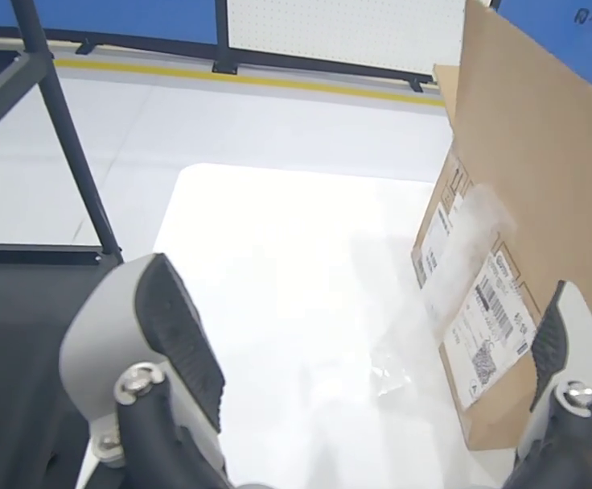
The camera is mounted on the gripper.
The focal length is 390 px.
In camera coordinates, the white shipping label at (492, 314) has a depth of 27 cm.
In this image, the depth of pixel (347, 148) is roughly 190 cm.
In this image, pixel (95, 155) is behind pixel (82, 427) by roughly 116 cm.
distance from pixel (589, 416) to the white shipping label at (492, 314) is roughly 22 cm
